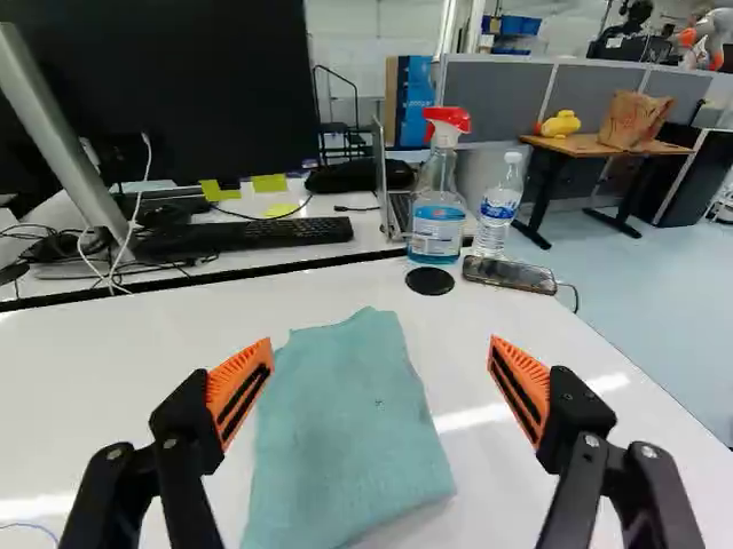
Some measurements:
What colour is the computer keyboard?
Black
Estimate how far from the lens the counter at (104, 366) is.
35.7 cm
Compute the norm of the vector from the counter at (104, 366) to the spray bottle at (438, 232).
54.1 cm
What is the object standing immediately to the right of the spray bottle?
A plastic water bottle
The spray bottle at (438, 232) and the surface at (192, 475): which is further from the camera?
the spray bottle at (438, 232)
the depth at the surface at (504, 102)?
153.5 cm
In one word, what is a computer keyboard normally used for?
Typing
